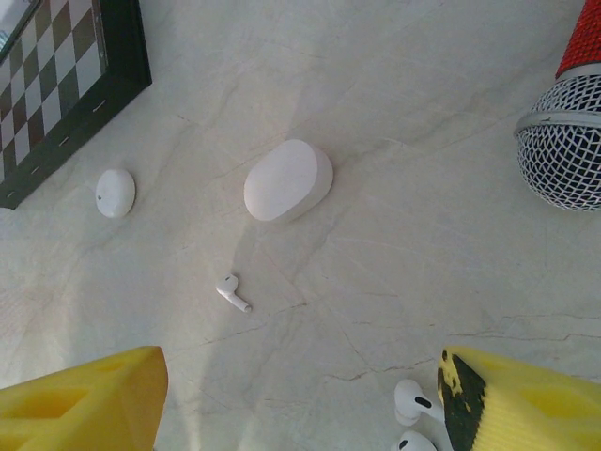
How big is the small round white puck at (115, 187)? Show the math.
True span ≈ 4.7 cm
Opposite edges: (115, 169), (115, 218)
Apparent span = 218 − 169 = 49 px
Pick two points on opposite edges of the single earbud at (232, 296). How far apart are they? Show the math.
True span ≈ 2.5 cm
Opposite edges: (223, 277), (238, 308)
Apparent span = √((238 − 223)² + (308 − 277)²) = 34 px
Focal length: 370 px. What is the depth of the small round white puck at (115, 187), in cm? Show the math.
Distance = focal length × true span ÷ apparent span = 370 × 4.7 ÷ 49 = 35.5 cm
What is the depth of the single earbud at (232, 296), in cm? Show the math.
Distance = focal length × true span ÷ apparent span = 370 × 2.5 ÷ 34 = 27.2 cm
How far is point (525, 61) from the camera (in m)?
0.175
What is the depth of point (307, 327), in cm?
23.7
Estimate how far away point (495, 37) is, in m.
0.183
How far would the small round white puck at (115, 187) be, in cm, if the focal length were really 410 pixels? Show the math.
Distance = focal length × true span ÷ apparent span = 410 × 4.7 ÷ 49 = 39.3 cm
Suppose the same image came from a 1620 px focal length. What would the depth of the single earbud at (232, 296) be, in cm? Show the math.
Distance = focal length × true span ÷ apparent span = 1620 × 2.5 ÷ 34 = 119.1 cm
